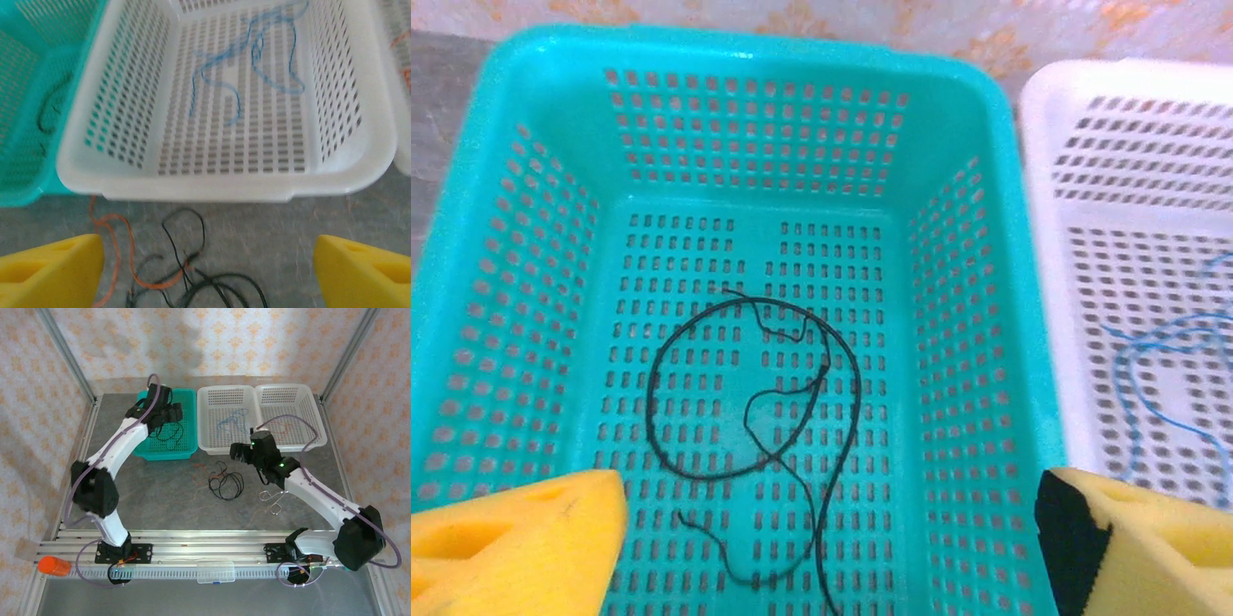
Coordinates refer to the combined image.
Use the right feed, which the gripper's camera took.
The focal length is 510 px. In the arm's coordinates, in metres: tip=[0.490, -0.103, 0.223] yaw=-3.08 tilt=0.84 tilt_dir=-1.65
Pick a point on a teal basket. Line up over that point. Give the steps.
Teal basket: at (488, 231)
Going straight down, the gripper lands at: (770, 505)
Offset right in the picture ≈ -0.134 m
Offset up in the picture ≈ 0.113 m
Picture right, in the arm's axes = (cos(yaw), sin(yaw)) = (cos(-3.08), sin(-3.08)) = (-0.998, -0.062)
Picture up, in the arm's axes = (-sin(yaw), cos(yaw)) = (0.062, -0.998)
Move = offset right × picture right + offset up × picture up = -0.134 × (-0.998, -0.062) + 0.113 × (0.062, -0.998) = (0.141, -0.104) m
Target = tip + move = (0.490, -0.103) + (0.141, -0.104) = (0.631, -0.207) m
Length of the move = √(0.141² + (-0.104)²) = 0.175 m
Lined up before the move (within 0.02 m)? 0.175 ≥ 0.02, so no
